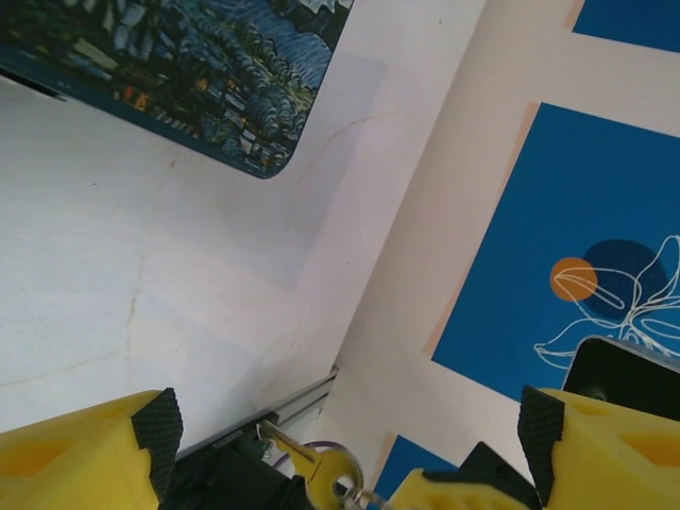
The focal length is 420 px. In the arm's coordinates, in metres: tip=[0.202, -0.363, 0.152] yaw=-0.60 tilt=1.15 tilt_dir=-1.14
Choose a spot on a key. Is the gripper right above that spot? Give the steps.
Key: at (317, 459)
Where the gripper would land: left of the picture
Offset right in the picture ≈ 0.026 m
Offset up in the picture ≈ -0.295 m
Picture right, in the arm's axes = (cos(yaw), sin(yaw)) = (cos(-0.60), sin(-0.60)) = (0.825, -0.565)
Picture up, in the arm's axes = (-sin(yaw), cos(yaw)) = (0.565, 0.825)
Move = offset right × picture right + offset up × picture up = 0.026 × (0.825, -0.565) + (-0.295) × (0.565, 0.825) = (-0.145, -0.258) m
Target = tip + move = (0.202, -0.363) + (-0.145, -0.258) = (0.057, -0.621) m
Distance to move = √((-0.145)² + (-0.258)²) = 0.296 m
Lined up (within 0.02 m)? 0.296 ≥ 0.02, so no
